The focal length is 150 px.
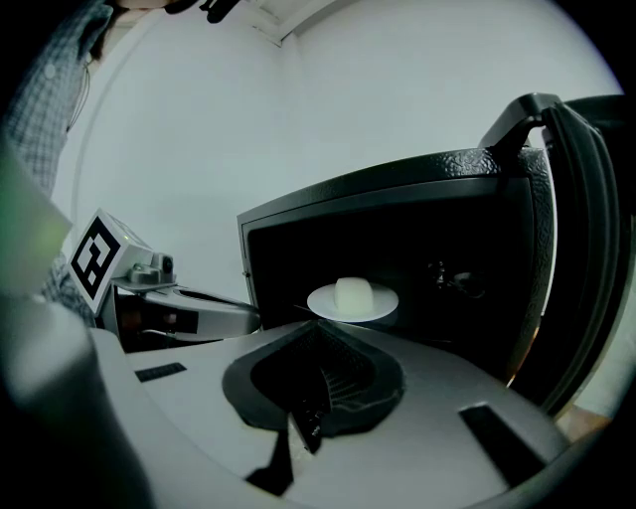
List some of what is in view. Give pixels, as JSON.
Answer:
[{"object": "plate", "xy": [385, 301]}, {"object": "door", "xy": [581, 249]}]

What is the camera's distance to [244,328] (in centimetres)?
12.9
